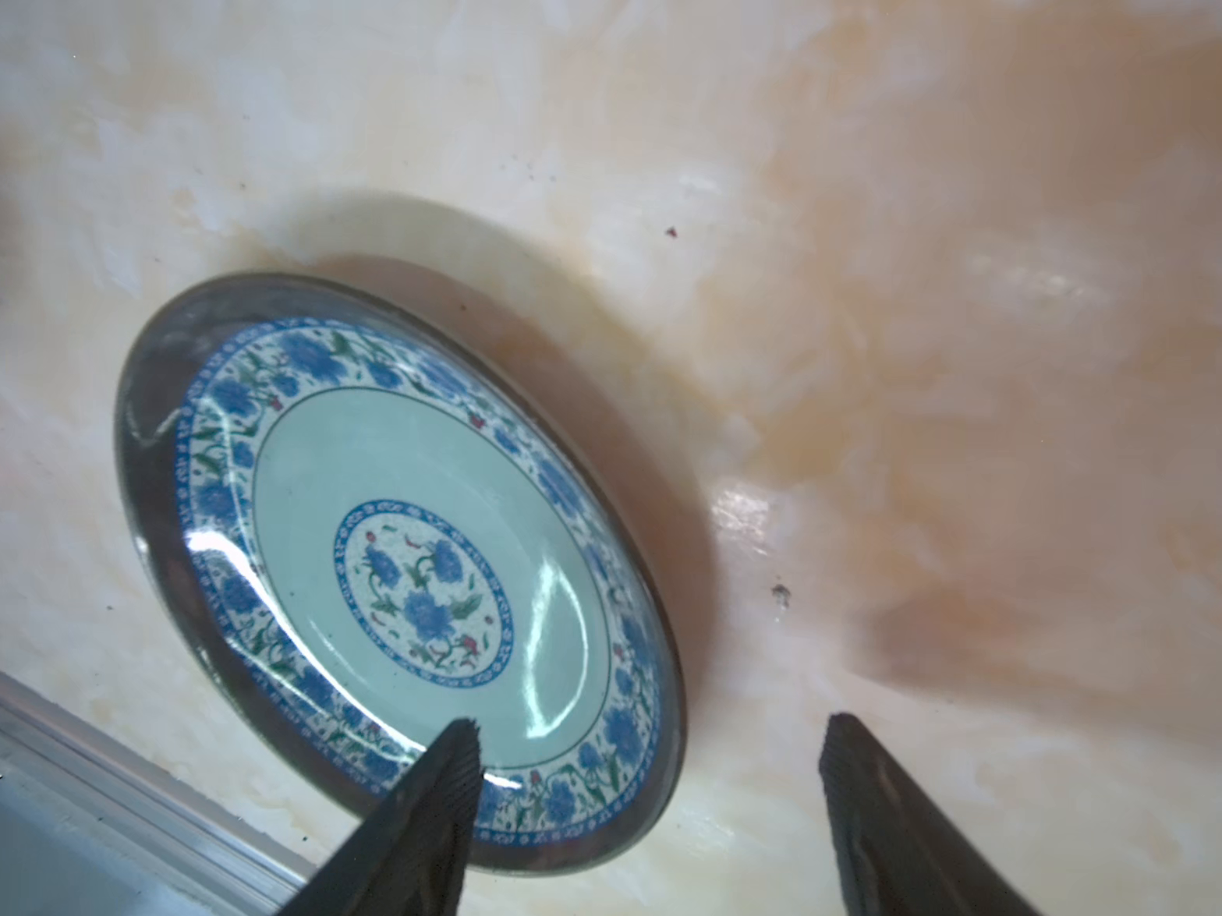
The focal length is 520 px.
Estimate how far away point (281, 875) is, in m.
0.25
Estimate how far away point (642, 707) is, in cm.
11.6
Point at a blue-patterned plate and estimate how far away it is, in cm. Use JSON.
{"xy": [389, 553], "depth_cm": 13.2}
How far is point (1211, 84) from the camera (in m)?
0.06
